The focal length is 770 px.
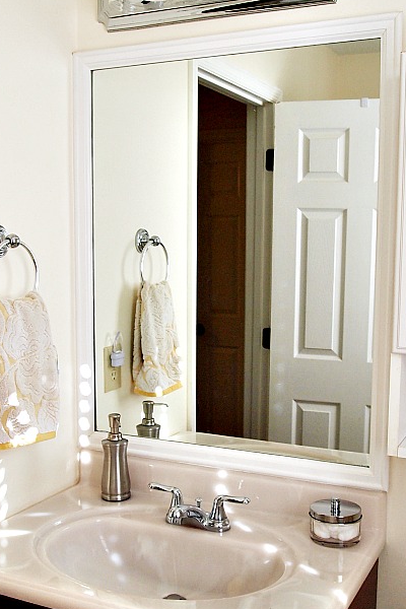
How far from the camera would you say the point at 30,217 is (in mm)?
1733

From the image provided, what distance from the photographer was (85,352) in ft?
6.26

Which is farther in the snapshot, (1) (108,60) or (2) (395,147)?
(1) (108,60)

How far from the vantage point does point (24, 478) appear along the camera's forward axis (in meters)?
1.73

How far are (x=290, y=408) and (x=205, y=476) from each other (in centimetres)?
26

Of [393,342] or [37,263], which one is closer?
[393,342]

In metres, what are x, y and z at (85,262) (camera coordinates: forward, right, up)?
(1.90, -0.29, 0.10)

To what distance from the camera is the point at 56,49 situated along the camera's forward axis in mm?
1804

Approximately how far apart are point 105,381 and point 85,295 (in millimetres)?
219

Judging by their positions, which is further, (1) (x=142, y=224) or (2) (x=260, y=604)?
(1) (x=142, y=224)

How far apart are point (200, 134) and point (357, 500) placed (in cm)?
88

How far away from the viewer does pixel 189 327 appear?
1816 millimetres

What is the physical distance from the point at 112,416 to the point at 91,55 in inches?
33.7

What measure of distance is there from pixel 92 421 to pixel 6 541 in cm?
44

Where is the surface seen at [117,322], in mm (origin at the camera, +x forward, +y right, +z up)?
(1896, -213, -44)

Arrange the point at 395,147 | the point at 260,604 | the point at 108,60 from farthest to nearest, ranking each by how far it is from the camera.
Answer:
the point at 108,60
the point at 395,147
the point at 260,604

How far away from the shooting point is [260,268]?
5.61ft

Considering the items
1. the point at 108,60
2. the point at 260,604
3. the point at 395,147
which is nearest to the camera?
the point at 260,604

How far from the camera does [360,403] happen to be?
1.62 meters

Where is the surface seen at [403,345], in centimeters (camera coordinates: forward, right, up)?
(137, 36, -7)

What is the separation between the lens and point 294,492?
5.49 feet

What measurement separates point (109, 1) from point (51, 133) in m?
0.32

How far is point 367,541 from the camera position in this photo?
1.55 metres
